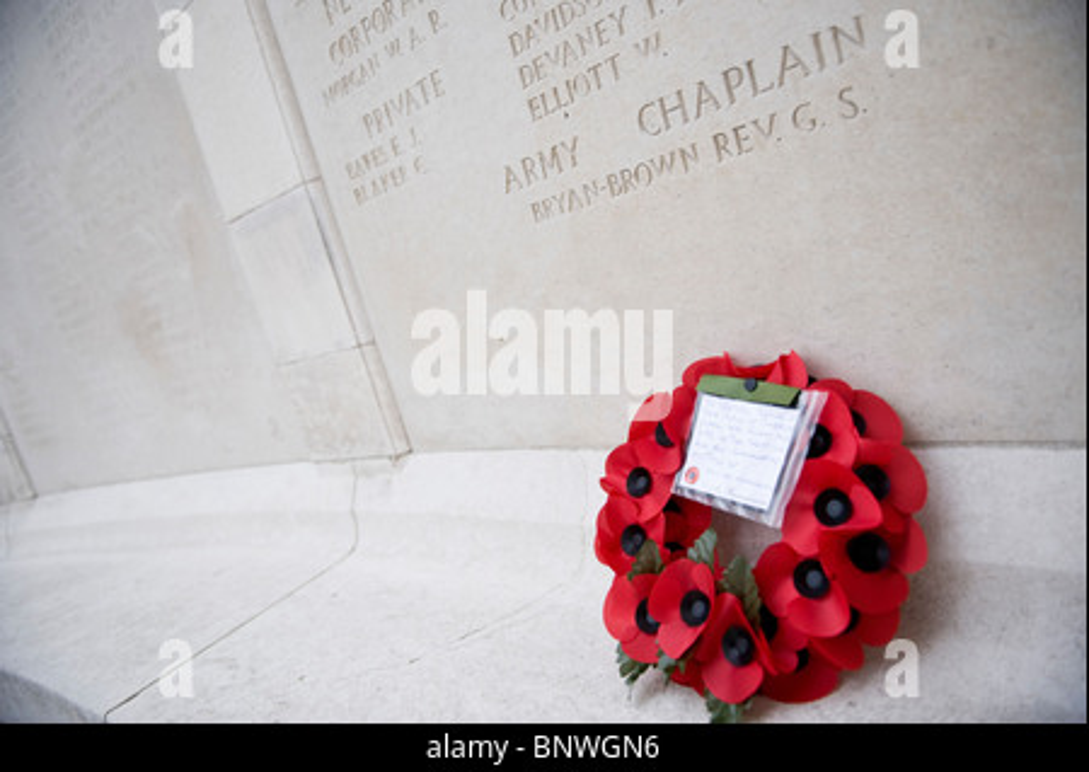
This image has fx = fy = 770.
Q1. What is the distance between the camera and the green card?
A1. 928mm from the camera.

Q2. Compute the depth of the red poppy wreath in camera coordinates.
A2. Approximately 851mm.

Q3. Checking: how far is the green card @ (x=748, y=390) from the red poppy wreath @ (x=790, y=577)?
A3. Approximately 221mm.

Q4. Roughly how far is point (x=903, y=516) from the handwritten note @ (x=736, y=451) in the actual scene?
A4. About 190mm, straight-line.

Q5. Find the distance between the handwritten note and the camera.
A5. 913mm or so.

